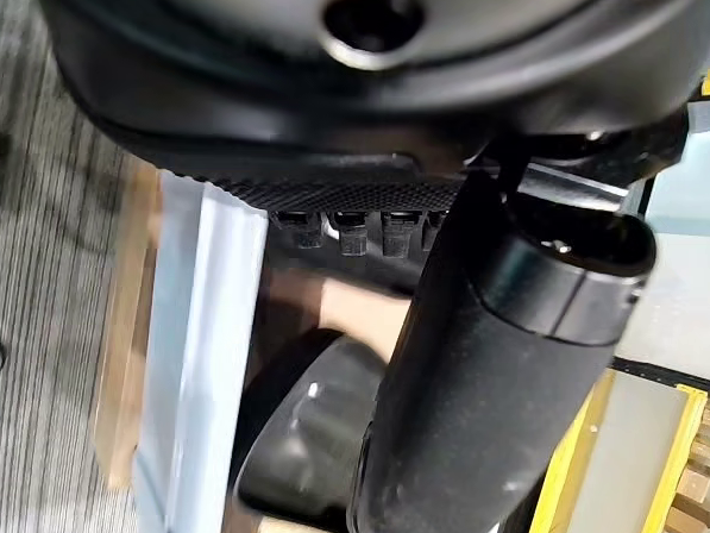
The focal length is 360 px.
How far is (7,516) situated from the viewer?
1.682 feet

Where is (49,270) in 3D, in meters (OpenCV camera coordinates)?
(-0.400, 0.007, 0.502)

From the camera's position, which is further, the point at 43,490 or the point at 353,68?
the point at 43,490

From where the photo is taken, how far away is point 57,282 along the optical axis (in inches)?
20.06

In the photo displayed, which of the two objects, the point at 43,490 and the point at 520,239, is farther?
the point at 43,490

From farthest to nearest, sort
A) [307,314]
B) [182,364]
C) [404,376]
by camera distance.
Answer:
[307,314]
[182,364]
[404,376]

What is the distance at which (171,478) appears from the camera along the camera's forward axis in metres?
0.191

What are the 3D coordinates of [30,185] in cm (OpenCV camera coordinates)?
(-40.1, -10.0, 47.8)

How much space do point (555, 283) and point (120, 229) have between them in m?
0.612

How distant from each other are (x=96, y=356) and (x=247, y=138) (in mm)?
630

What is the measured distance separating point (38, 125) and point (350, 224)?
534 millimetres

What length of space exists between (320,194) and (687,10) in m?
0.064

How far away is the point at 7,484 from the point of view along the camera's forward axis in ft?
1.667

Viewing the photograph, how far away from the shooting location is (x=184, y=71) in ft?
0.161

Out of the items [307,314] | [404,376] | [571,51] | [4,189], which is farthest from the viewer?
[4,189]

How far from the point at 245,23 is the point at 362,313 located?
0.886ft

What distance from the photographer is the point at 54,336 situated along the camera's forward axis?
51.6 centimetres

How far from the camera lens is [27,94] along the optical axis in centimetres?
46.5

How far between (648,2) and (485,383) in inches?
2.07

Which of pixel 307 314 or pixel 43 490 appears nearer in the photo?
pixel 307 314

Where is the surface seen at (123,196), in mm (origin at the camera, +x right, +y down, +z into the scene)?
(-326, -97, 539)

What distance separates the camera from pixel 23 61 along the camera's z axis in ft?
1.500

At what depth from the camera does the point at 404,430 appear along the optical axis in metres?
0.065
